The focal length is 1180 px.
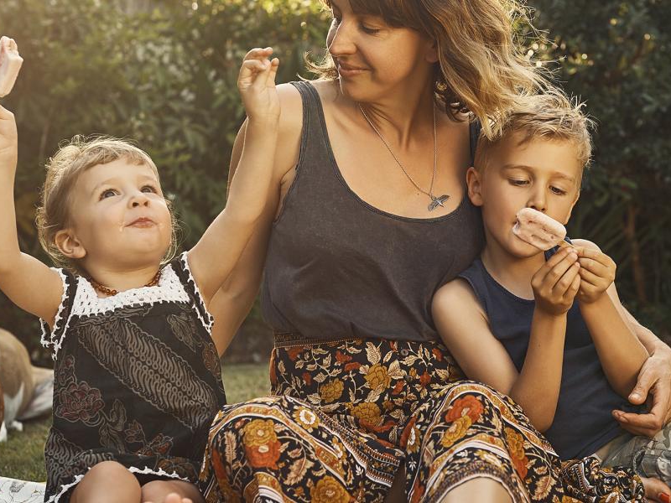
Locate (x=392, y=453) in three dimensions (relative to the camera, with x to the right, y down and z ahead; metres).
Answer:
(0.12, 0.42, 2.45)

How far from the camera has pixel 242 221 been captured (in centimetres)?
274

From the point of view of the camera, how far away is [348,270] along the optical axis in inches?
107

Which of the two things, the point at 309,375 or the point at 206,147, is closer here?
the point at 309,375

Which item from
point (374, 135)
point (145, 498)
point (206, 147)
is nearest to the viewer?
point (145, 498)

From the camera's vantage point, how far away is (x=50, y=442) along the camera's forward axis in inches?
105

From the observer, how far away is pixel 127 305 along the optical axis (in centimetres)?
268

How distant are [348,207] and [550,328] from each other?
1.95ft

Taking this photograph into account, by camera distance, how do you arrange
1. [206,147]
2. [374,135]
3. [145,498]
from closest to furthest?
[145,498] < [374,135] < [206,147]

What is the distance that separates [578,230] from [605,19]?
1590 millimetres

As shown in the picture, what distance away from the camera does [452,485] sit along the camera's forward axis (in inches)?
83.3

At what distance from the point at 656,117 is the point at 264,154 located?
17.3ft

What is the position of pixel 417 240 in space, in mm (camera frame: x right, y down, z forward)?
(194, -27, 2775)

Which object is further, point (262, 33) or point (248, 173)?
point (262, 33)

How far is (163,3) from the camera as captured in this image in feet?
29.6

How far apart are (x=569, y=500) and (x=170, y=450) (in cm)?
87

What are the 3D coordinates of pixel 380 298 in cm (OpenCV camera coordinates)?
(10, 11, 272)

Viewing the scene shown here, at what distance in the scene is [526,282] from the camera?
2731 mm

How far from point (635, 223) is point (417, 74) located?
5862 millimetres

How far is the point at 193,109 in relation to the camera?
8085 mm

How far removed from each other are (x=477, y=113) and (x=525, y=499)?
100 cm

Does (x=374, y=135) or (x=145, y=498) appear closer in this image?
(x=145, y=498)

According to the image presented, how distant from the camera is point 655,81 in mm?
7372
